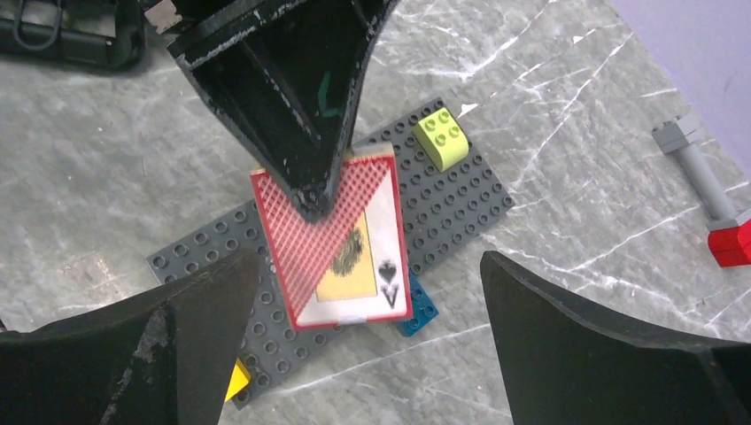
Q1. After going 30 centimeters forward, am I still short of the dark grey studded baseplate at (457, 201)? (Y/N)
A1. N

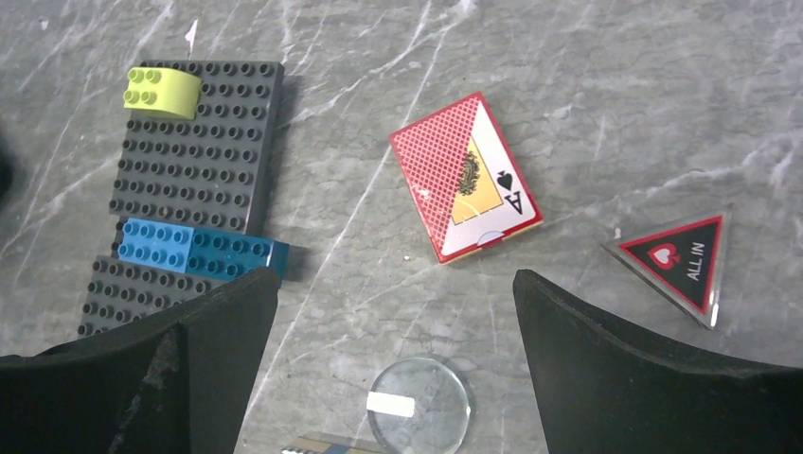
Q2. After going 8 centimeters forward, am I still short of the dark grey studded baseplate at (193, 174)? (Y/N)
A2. Y

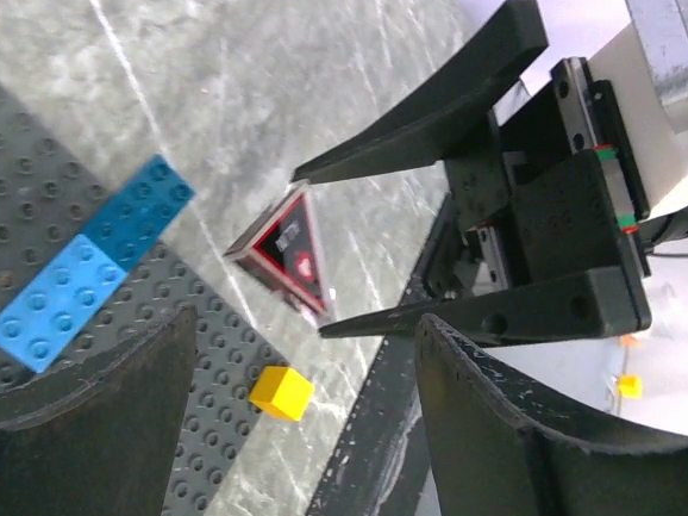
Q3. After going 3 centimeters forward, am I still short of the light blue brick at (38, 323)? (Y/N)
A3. Y

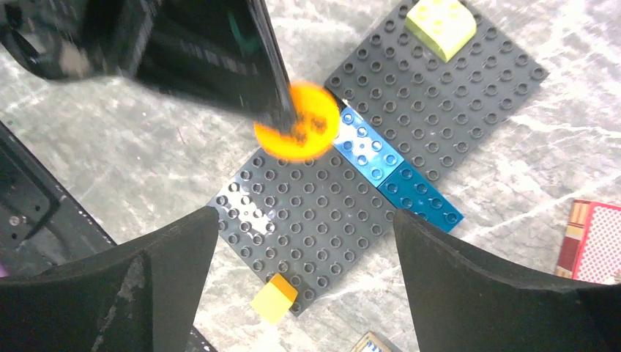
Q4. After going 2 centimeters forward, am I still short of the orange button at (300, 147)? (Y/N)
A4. Y

